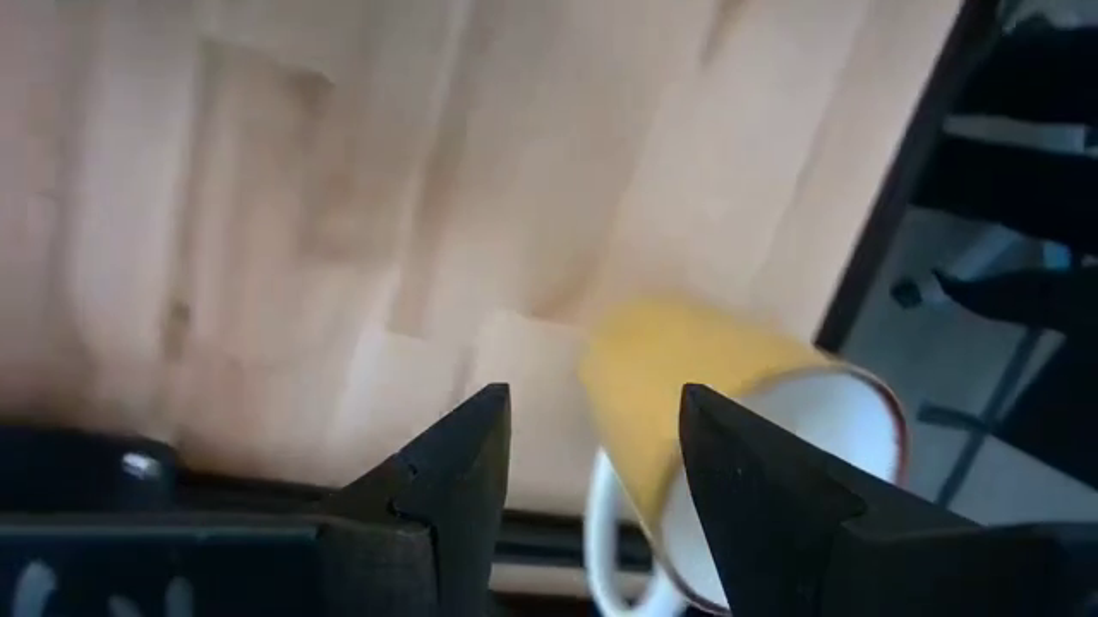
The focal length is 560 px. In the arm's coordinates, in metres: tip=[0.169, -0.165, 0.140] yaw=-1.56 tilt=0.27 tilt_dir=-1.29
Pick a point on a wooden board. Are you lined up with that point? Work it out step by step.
Wooden board: pixel (345, 194)
Going straight down, the gripper lands at: (488, 267)
Error right in the picture ~ -0.059 m
Error up in the picture ~ 0.034 m
Picture right, in the arm's axes = (cos(yaw), sin(yaw)) = (cos(-1.56), sin(-1.56)) = (0.011, -1.000)
Picture up, in the arm's axes = (-sin(yaw), cos(yaw)) = (1.000, 0.011)
Move = error right * picture right + error up * picture up = -0.059 * (0.011, -1.000) + 0.034 * (1.000, 0.011) = (0.033, 0.059) m
Target = tip + move = (0.169, -0.165) + (0.033, 0.059) = (0.202, -0.106) m
Distance to move = sqrt(0.033**2 + 0.059**2) = 0.068 m
Lined up (within 0.02 m)? 0.068 >= 0.02, so no
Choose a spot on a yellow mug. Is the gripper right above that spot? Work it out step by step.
Yellow mug: pixel (683, 336)
Going straight down, the gripper lands at: (488, 267)
Error right in the picture ~ 0.069 m
Error up in the picture ~ -0.022 m
Picture right, in the arm's axes = (cos(yaw), sin(yaw)) = (cos(-1.56), sin(-1.56)) = (0.011, -1.000)
Picture up, in the arm's axes = (-sin(yaw), cos(yaw)) = (1.000, 0.011)
Move = error right * picture right + error up * picture up = 0.069 * (0.011, -1.000) + (-0.022) * (1.000, 0.011) = (-0.021, -0.069) m
Target = tip + move = (0.169, -0.165) + (-0.021, -0.069) = (0.148, -0.234) m
Distance to move = sqrt((-0.021)**2 + (-0.069)**2) = 0.072 m
Lined up (within 0.02 m)? 0.072 >= 0.02, so no
